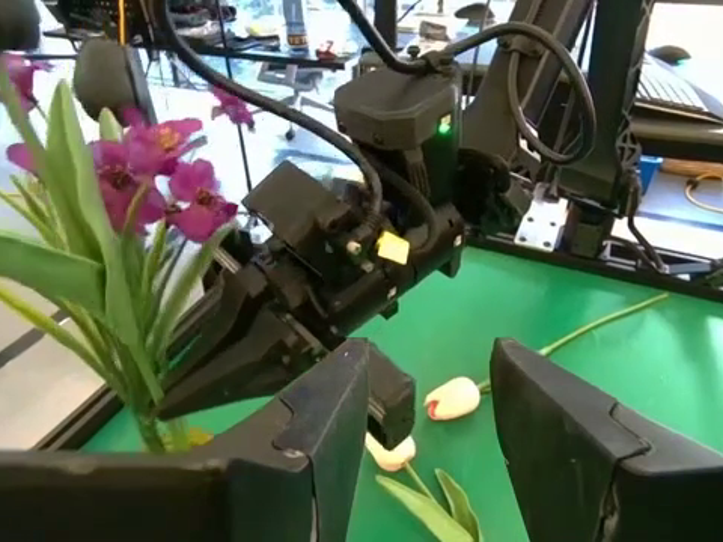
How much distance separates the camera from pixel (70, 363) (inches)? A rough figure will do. approx. 66 inches
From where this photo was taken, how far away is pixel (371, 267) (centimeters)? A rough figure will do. approx. 26 centimeters
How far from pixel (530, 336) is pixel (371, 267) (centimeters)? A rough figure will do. approx. 31 centimeters
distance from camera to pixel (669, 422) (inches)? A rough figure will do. approx. 16 inches
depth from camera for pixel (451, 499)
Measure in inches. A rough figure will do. approx. 14 inches
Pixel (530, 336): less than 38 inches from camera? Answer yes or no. yes
